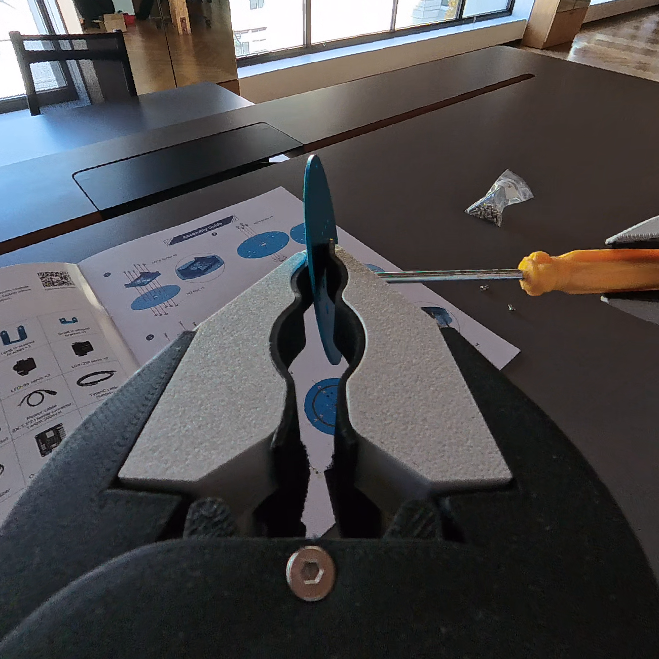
the thin blue round plate at pixel 319,223 further from lens than the spot at pixel 410,264
(Y/N) N.
Given the dark table at pixel 627,434 and the screwdriver at pixel 611,271, return the one farther from the camera. The dark table, by depth.
Checking: how far is the spot at pixel 187,437 from my camera right now? I'd estimate 7.3 centimeters.
If you measured straight from the dark table at pixel 627,434 to the thin blue round plate at pixel 319,223 with a ruler, what would you get? About 24.1 centimeters.
Is it the case that the spot at pixel 259,157 lies farther from the camera than the spot at pixel 51,309? (Y/N) Y.
Is the spot at pixel 439,134 nearer than 70 centimeters to the camera or not? (Y/N) Y.
How far into the scene is the spot at pixel 272,347, counting from the camera? It's 9.1 centimeters away.
